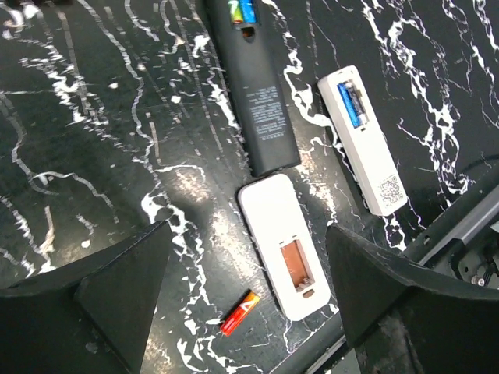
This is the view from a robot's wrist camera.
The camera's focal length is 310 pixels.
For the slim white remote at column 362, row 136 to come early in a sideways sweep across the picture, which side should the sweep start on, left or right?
Right

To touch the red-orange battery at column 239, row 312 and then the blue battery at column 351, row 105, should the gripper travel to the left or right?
Right

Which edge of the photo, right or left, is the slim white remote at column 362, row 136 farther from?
Left

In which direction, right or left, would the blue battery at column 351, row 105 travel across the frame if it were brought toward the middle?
Left

